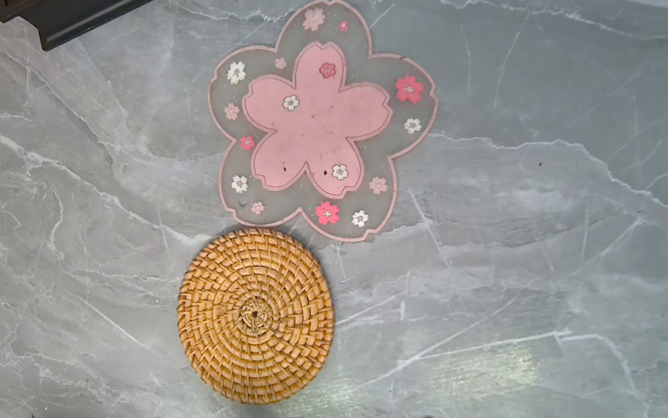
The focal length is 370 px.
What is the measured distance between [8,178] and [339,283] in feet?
0.885

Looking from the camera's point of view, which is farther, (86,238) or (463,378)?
(86,238)

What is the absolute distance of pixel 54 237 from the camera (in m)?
0.253

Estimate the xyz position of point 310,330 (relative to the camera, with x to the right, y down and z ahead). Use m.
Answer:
(-0.016, 0.073, 0.231)

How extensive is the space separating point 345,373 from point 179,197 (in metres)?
0.159

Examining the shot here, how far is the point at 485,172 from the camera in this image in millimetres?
240

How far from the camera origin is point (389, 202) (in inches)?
9.51

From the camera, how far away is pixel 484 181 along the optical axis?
0.240 m

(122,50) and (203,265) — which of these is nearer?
(203,265)

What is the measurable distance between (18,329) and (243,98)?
235 millimetres

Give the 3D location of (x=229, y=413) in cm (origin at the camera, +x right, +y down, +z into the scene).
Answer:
(-7.0, 12.8, 23.2)

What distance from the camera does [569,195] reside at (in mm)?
236

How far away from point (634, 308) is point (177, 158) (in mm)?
296

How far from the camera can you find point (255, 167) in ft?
0.820

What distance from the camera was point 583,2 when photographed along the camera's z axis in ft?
0.821

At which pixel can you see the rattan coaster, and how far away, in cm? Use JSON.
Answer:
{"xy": [256, 316], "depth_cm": 23.5}

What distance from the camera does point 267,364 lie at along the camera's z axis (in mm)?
230
